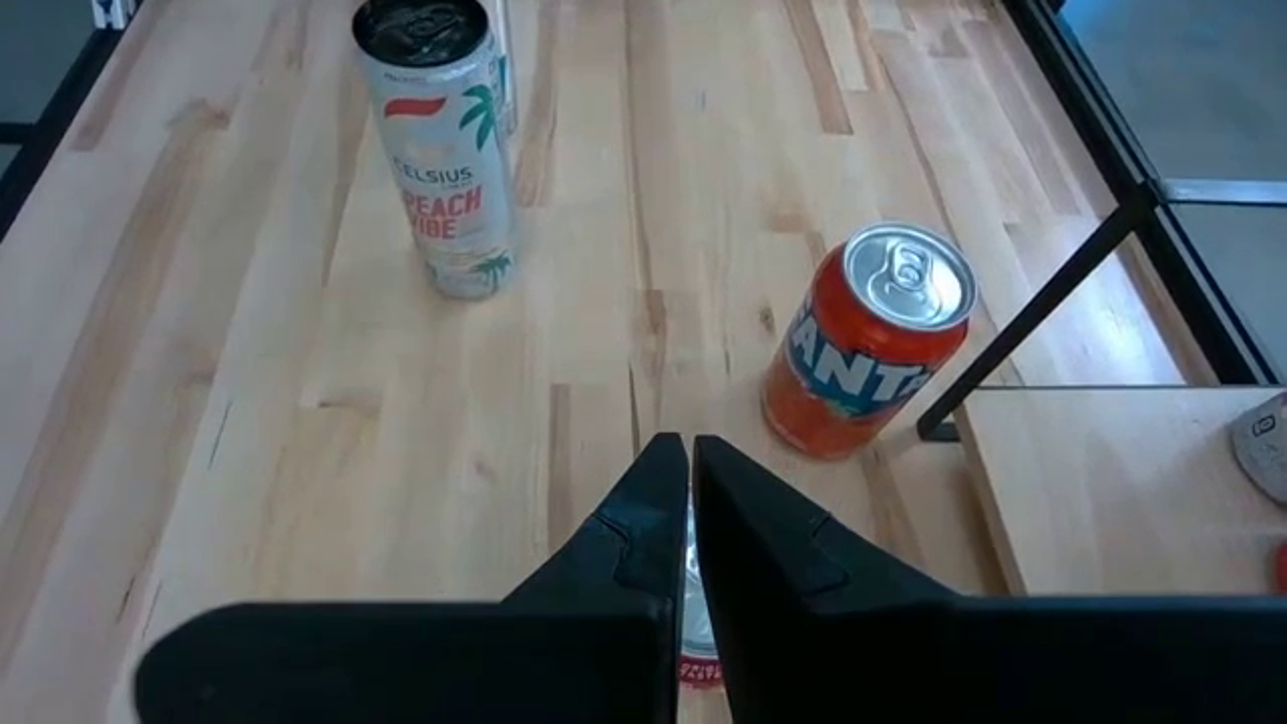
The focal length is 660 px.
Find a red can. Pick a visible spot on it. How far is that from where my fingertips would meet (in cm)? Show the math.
Where the fingertips would meet: pixel (702, 469), depth ≈ 10.9 cm
Red can: pixel (881, 318), depth ≈ 24.8 cm
Forward = object depth - fingertip depth = 24.8 - 10.9 = 13.9 cm
Right of the fingertips ≈ 8.1 cm
Down from the fingertips ≈ -3.3 cm
Straight-line distance = √(forward² + right² + down²) = √(13.9² + 8.1² + (-3.3)²) = 16.4 cm
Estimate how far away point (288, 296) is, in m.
0.37
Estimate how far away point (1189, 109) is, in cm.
193.6
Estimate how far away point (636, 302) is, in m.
0.39
